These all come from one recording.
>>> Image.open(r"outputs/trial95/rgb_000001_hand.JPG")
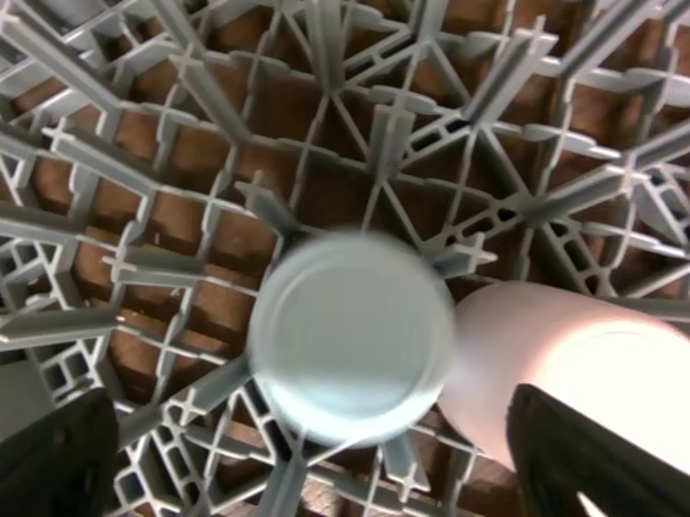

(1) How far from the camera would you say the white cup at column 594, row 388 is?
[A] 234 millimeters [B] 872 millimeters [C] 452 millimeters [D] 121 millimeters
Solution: [D] 121 millimeters
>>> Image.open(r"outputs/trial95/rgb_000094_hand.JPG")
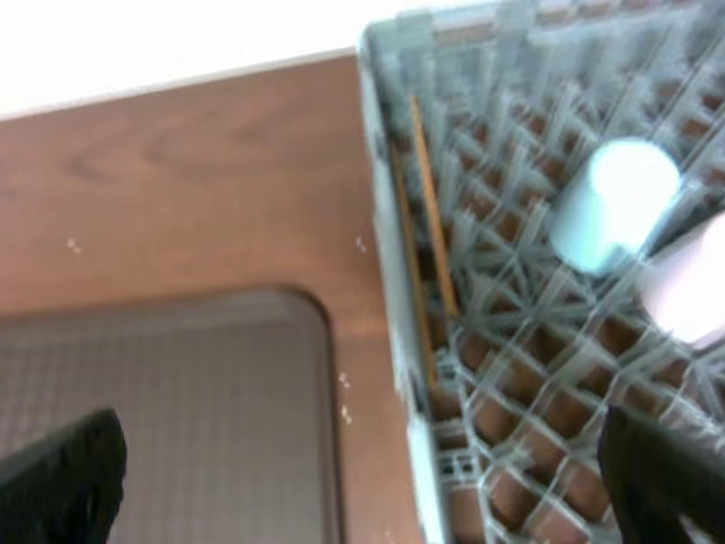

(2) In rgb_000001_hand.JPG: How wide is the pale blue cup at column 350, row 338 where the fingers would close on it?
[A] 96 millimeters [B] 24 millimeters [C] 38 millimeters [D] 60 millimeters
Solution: [D] 60 millimeters
